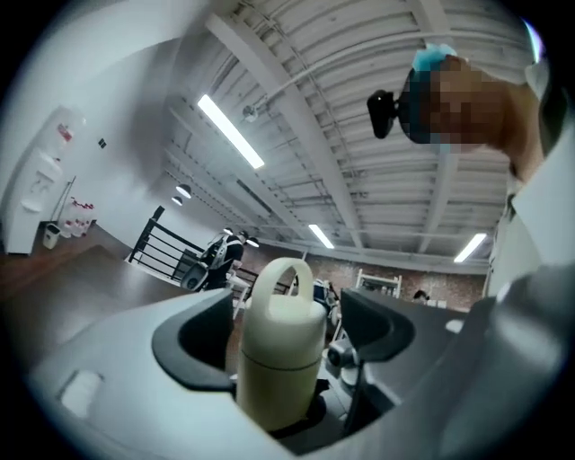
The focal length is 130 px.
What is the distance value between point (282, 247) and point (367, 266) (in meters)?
2.939

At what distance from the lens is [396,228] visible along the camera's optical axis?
2.428 m

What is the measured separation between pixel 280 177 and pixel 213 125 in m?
1.626

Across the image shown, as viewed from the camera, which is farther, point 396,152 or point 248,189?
point 248,189

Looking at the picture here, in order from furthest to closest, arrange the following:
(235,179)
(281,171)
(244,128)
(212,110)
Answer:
(235,179), (281,171), (244,128), (212,110)

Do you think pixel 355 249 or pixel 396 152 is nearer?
pixel 396 152

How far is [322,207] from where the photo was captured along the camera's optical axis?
2915 mm

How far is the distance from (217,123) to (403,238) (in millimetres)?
3960

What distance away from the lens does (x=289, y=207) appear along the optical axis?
3480mm

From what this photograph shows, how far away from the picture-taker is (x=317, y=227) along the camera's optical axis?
8.754ft

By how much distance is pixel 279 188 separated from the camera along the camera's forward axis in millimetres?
2928

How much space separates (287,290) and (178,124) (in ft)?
17.360

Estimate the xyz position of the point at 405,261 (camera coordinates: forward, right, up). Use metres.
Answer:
(2.659, 2.907, -0.941)

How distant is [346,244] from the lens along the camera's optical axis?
3738 mm

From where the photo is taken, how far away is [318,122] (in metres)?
1.414

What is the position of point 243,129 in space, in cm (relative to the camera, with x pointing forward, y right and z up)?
(186.8, -72.7, 152.4)

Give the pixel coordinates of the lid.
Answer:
[283,301]

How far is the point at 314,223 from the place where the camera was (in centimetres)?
369.6
